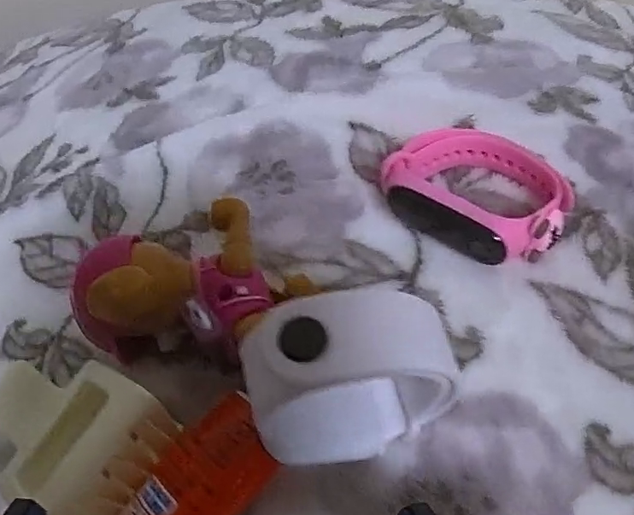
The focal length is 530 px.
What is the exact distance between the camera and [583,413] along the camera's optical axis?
13.9 centimetres

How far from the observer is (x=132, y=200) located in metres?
0.21

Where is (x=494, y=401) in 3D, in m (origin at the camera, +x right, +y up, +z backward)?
(0.053, -0.040, -0.145)

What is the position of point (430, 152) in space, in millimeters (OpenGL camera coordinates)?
(42, 39, -189)

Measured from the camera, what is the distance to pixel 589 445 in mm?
133

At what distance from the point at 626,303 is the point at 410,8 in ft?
0.66

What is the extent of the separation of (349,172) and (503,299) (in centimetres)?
7.7

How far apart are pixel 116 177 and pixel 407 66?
14.4 centimetres

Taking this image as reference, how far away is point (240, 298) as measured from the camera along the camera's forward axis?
149 millimetres

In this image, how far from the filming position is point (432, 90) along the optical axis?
22.6 cm

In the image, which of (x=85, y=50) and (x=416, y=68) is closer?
(x=416, y=68)

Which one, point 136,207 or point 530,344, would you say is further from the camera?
point 136,207

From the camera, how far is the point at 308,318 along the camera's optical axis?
103mm

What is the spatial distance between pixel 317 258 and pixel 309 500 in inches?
3.20

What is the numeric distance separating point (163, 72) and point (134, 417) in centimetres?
21.2

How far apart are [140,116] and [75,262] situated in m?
0.09

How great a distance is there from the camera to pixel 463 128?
0.21 meters

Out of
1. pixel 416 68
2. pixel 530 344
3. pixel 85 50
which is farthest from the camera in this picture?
pixel 85 50

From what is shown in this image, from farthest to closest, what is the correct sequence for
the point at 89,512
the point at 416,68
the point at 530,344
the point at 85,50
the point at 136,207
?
the point at 85,50
the point at 416,68
the point at 136,207
the point at 530,344
the point at 89,512

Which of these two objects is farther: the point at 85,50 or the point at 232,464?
the point at 85,50

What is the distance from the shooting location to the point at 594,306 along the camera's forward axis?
0.16m

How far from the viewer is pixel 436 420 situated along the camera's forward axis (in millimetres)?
143

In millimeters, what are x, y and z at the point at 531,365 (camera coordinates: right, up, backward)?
(66, -30, -150)
